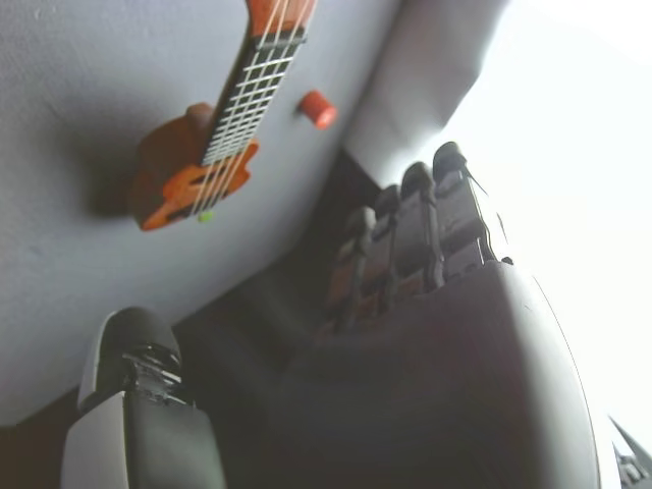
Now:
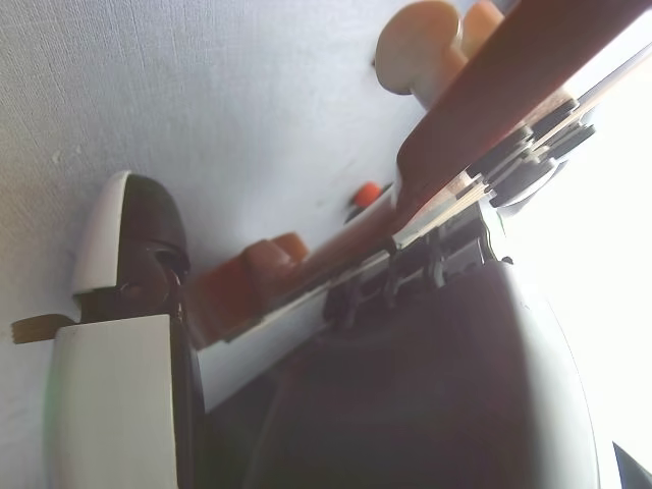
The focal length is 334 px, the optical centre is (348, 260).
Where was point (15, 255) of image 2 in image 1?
[5, 97]
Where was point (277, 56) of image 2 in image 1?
out of view
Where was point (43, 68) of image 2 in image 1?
out of view
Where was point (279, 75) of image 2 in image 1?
out of view
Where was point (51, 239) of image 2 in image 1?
[32, 88]
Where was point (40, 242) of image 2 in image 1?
[23, 89]
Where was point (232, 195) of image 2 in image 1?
[180, 75]
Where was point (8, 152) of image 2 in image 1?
out of view
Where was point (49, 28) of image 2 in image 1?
out of view
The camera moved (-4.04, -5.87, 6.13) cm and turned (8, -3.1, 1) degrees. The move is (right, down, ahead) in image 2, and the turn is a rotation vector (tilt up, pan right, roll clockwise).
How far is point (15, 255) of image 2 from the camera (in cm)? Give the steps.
In image 1: (5, 97)
Lens distortion: too large to triangulate
Depth by eye ~ 14.0 cm
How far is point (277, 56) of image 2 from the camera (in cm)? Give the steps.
In image 1: out of view, so can't triangulate
Depth by eye ~ 16.0 cm
